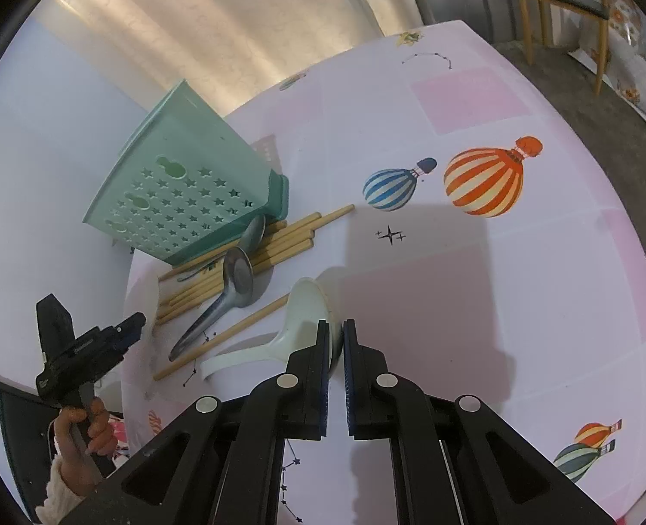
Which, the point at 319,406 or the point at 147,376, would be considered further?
the point at 147,376

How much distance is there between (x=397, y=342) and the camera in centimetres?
16.3

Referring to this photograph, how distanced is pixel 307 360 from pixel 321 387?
0.049 ft

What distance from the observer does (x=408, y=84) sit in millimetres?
249

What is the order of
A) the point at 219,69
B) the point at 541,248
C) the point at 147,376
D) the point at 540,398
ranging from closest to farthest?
1. the point at 540,398
2. the point at 541,248
3. the point at 147,376
4. the point at 219,69

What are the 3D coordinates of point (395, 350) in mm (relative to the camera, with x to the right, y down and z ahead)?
(47, 57, 161)

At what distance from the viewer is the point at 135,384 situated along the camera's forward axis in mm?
304

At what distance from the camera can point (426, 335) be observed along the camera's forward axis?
0.155m

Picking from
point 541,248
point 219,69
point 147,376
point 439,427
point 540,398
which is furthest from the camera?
point 219,69

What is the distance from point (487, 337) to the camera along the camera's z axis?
0.134 meters

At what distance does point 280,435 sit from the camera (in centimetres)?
6.3

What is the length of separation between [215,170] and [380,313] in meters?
0.166

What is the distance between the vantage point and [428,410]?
6.3 centimetres

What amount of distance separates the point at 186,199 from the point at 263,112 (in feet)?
0.813

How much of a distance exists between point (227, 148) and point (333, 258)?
0.127m

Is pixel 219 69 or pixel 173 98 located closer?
pixel 173 98

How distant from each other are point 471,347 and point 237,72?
1639 millimetres

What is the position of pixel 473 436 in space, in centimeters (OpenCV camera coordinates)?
(3.9, 4.6, 5.0)

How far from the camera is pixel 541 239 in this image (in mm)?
134

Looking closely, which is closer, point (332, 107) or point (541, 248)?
point (541, 248)

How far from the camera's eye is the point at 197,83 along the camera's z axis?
1.148 meters

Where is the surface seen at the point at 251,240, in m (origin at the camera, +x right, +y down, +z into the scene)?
(-0.063, -0.019, 0.228)

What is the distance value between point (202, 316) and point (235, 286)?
0.230ft
